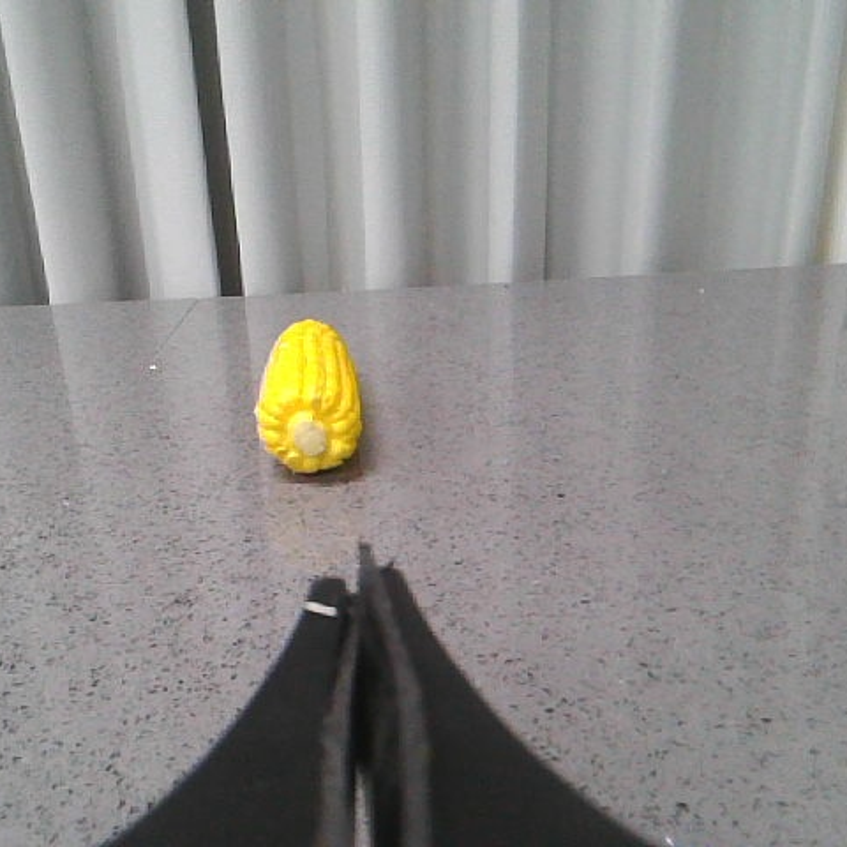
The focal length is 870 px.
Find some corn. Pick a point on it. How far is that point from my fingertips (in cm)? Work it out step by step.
Where the fingertips would meet: pixel (367, 641), depth: about 11.7 cm
Corn: pixel (309, 415), depth: about 38.9 cm
Ahead = object depth - fingertip depth = 38.9 - 11.7 = 27.2 cm
Right of the fingertips: about -1.9 cm
Down from the fingertips: about -2.6 cm
Distance = sqrt(ahead^2 + right^2 + down^2) = sqrt(27.2^2 + (-1.9)^2 + (-2.6)^2) = 27.4 cm
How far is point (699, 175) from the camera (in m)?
0.760
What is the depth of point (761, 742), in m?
0.237
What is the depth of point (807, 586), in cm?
30.4
